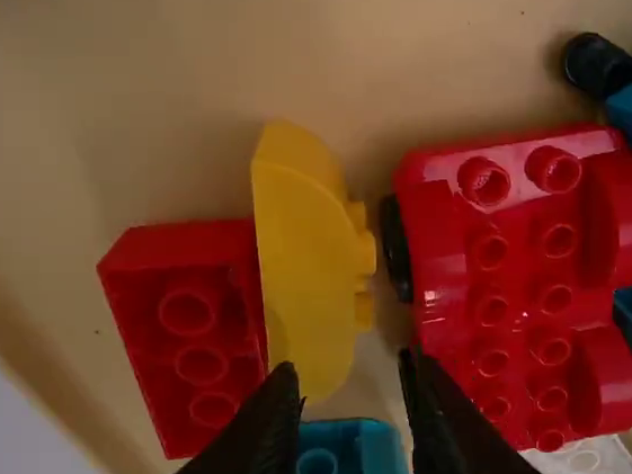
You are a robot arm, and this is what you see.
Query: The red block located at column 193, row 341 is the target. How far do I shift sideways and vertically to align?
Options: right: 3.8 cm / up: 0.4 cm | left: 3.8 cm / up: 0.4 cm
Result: left: 3.8 cm / up: 0.4 cm
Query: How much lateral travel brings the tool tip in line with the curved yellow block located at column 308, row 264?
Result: Left: 1.0 cm
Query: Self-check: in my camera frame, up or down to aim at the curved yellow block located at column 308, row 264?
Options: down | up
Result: up
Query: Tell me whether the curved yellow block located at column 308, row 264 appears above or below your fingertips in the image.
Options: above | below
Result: above
